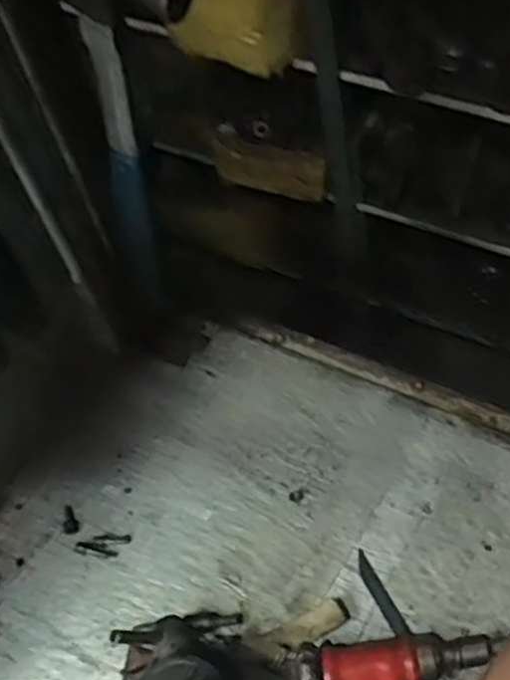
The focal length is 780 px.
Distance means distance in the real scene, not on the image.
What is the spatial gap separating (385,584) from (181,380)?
279mm

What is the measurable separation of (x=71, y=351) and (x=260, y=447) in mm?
181

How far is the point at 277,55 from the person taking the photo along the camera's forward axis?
51.32 inches

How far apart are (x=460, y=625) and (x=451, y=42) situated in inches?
37.10

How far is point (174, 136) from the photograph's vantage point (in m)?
1.690

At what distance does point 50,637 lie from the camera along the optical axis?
0.628 meters

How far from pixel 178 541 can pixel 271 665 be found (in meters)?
0.138

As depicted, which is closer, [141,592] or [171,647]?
[171,647]

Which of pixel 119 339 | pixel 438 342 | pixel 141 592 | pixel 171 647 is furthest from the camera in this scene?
pixel 438 342

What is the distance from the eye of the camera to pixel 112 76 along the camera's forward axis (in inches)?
20.87

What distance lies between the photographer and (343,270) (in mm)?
1740

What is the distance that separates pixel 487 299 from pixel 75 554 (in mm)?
1202

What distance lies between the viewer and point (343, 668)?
53.0 cm

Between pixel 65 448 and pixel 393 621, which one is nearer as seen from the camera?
pixel 393 621

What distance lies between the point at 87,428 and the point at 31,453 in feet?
0.169

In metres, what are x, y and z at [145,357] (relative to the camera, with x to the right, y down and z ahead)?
(-0.098, 0.020, 0.755)

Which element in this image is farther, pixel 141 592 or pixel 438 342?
pixel 438 342

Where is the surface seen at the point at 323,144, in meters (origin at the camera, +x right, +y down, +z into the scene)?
(0.131, -0.349, 1.455)

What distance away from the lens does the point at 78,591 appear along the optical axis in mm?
646

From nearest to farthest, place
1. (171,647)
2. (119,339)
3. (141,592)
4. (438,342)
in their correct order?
(171,647), (141,592), (119,339), (438,342)

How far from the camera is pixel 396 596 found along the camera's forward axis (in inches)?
23.30

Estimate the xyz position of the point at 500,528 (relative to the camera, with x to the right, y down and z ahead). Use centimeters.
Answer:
(20.3, 15.7, 60.9)

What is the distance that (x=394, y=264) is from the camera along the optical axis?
1.675 metres
